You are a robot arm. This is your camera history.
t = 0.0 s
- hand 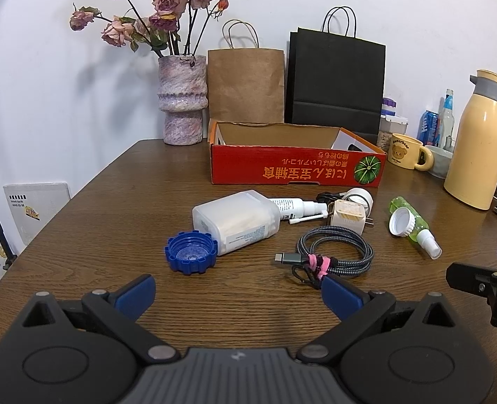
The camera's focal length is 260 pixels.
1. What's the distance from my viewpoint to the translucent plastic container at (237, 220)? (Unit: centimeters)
28.0 cm
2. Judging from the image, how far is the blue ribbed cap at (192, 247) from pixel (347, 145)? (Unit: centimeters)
48.1 cm
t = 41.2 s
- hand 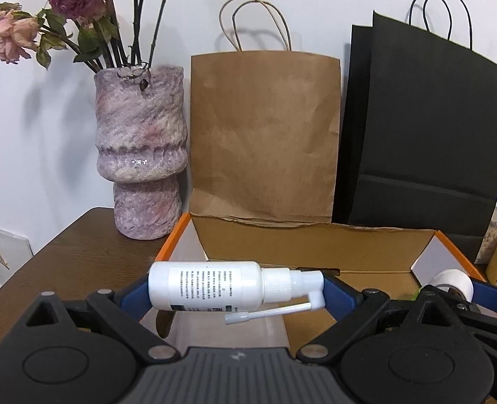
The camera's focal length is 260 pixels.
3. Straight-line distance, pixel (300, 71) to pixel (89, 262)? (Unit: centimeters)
37.0 cm
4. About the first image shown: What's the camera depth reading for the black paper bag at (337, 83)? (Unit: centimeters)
59.9 cm
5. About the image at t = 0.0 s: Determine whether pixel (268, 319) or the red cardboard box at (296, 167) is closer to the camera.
pixel (268, 319)
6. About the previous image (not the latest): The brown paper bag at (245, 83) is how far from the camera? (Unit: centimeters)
64.2 cm
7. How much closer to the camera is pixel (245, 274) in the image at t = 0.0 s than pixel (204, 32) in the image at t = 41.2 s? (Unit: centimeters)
8.0 cm
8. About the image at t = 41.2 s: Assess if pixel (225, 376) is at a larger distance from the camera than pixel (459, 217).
no
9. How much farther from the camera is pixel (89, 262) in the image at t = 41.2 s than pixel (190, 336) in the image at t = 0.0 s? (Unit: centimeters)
11.1 cm
